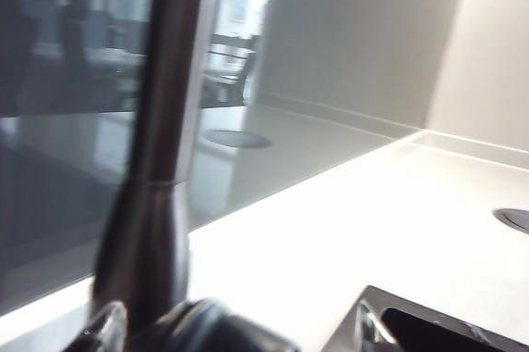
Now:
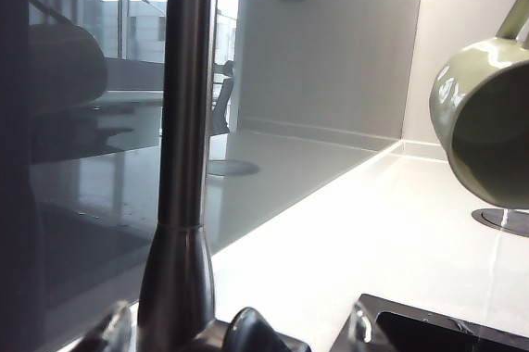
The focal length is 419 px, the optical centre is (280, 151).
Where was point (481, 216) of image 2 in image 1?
[503, 216]
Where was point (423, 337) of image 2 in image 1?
[432, 341]
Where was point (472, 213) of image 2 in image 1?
[495, 212]
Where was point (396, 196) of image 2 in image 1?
[414, 187]
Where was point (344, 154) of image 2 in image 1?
[363, 136]
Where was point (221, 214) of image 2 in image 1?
[221, 183]
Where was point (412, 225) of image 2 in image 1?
[429, 218]
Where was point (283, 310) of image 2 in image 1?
[279, 294]
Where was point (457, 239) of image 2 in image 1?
[476, 238]
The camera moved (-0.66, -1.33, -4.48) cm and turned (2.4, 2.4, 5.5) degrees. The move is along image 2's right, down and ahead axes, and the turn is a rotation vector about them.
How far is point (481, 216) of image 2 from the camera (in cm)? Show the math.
In image 1: (503, 216)
Lens distortion: small
Corrected for the turn = (503, 216) rotated by (-2.4, -2.4, -5.5) degrees = (488, 212)
Disparity in x = 488 − 481 = 7 px, too small to triangulate
Estimated depth ≈ 76.7 cm
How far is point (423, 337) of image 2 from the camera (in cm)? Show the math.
In image 1: (432, 341)
Lens distortion: small
Corrected for the turn = (432, 341) rotated by (-2.4, -2.4, -5.5) degrees = (433, 345)
Disparity in x = 433 − 423 = 10 px
Pixels from centre = 433 − 280 = 153 px
Depth = (focal length × move right − pixels from centre × move ahead) ÷ disparity = (419 × (-0.66) − 153 × (-4.48)) ÷ 10 = (-276.54 − (-685.44)) ÷ 10 = 408.9 ÷ 10 = 40.9 cm
